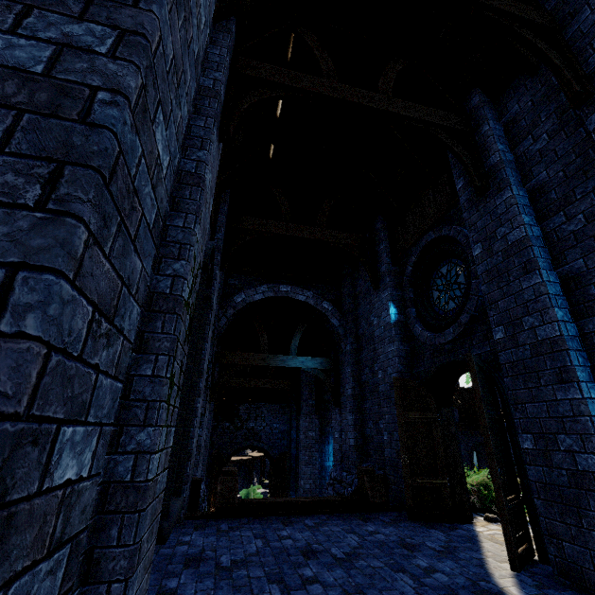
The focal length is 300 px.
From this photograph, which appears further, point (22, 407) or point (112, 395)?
point (112, 395)

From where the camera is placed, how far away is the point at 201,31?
2342 millimetres

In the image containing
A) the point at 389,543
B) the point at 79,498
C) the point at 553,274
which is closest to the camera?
the point at 79,498

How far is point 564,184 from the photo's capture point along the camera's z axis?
4.15 metres

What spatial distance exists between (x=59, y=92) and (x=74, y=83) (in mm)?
67

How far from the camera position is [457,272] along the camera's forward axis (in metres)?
6.46

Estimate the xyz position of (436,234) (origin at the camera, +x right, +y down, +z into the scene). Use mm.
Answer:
(3112, -1414, 6753)

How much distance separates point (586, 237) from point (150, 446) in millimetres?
5352

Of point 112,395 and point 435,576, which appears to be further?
point 435,576

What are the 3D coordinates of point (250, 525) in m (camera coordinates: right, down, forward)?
(-0.83, 3.98, 5.28)

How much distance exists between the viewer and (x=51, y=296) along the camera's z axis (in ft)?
2.67

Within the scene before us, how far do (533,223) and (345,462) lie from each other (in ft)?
27.4

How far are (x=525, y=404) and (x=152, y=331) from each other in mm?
4692

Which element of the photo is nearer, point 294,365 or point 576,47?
point 576,47

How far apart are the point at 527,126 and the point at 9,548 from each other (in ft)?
22.5

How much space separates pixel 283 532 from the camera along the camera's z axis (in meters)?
4.97

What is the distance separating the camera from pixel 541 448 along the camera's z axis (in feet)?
12.4

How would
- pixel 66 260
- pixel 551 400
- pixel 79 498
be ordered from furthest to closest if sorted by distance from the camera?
1. pixel 551 400
2. pixel 79 498
3. pixel 66 260

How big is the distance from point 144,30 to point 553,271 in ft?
16.7

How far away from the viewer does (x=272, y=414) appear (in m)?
18.0

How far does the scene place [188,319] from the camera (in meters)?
3.33

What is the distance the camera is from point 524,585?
10.9ft

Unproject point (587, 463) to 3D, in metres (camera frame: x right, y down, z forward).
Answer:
(3.18, 1.82, 3.30)
